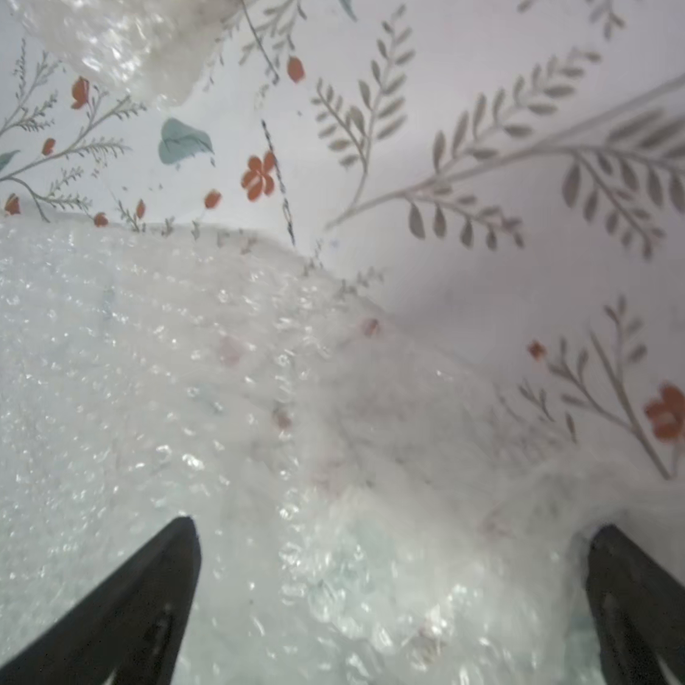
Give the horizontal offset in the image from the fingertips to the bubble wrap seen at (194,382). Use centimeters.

7.6 left

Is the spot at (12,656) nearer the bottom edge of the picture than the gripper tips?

yes

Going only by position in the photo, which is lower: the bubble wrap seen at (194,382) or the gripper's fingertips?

the gripper's fingertips

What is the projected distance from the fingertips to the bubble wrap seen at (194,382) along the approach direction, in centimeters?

6.6

